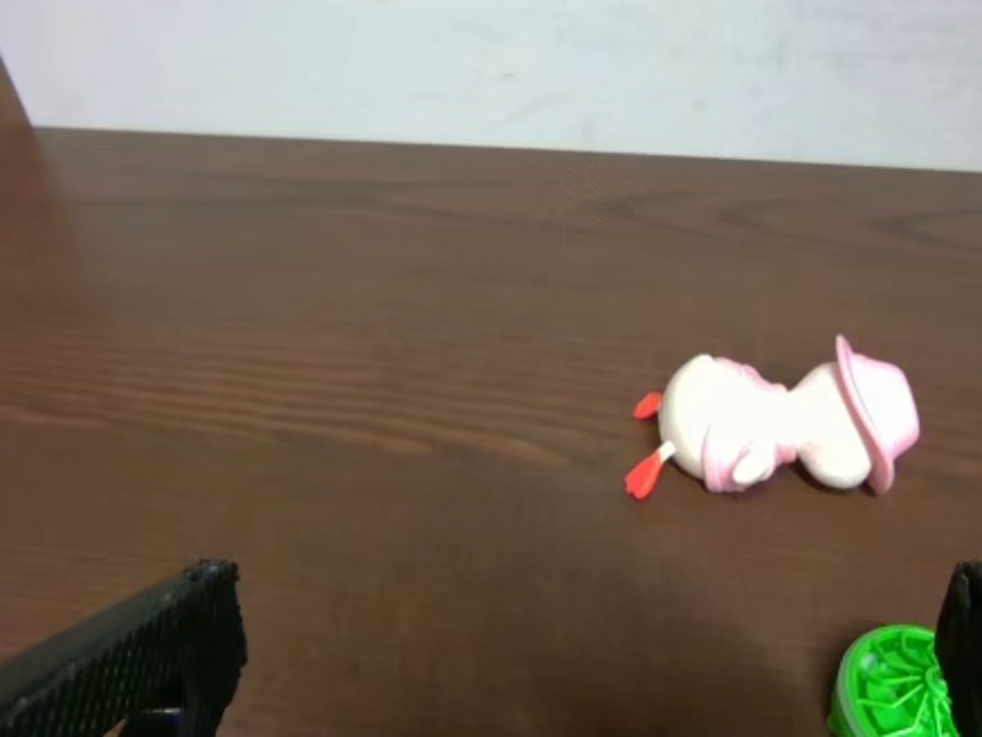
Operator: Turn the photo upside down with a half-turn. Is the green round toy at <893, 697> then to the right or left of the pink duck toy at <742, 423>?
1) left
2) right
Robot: 1)
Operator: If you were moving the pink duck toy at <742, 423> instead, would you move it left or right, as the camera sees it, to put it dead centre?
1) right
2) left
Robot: 2)
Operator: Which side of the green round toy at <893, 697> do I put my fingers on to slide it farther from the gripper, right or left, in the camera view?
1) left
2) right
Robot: 1)
